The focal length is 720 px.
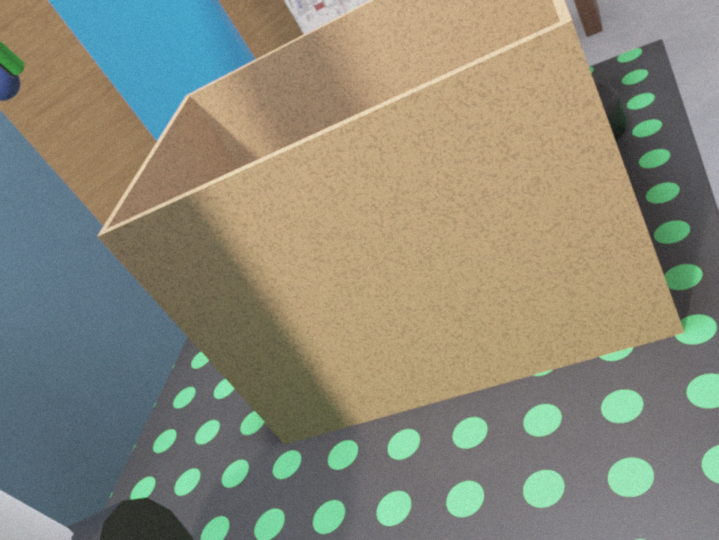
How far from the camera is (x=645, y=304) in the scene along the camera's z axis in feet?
1.443

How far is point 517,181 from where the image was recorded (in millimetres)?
394

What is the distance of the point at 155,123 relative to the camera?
80.72 inches

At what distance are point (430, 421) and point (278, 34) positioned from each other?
407.1 centimetres

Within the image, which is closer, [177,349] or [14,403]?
[14,403]

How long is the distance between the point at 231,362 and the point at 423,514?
167 millimetres

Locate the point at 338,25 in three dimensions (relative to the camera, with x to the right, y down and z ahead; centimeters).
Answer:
(-1.6, -18.6, 54.7)

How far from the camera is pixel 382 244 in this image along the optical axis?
43.0 cm

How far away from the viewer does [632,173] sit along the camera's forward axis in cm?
59.5

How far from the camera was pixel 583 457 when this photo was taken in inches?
16.60

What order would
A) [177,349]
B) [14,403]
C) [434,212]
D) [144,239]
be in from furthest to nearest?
[177,349] → [14,403] → [144,239] → [434,212]

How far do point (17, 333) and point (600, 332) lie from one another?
0.722m

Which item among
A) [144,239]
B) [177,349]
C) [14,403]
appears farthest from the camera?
[177,349]

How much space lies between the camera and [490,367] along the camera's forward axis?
48.6cm

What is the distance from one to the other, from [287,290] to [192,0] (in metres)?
1.538

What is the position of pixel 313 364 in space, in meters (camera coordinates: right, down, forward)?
(-0.032, 0.065, 0.500)

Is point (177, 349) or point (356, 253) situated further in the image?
point (177, 349)

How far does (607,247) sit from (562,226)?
0.100 ft

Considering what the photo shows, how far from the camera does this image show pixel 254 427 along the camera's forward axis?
0.594 m

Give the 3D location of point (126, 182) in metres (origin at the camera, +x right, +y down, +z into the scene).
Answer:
(-1.283, -0.481, 3.963)

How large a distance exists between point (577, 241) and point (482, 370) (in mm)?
119

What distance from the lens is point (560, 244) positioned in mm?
418

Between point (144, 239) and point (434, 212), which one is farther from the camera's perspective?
point (144, 239)
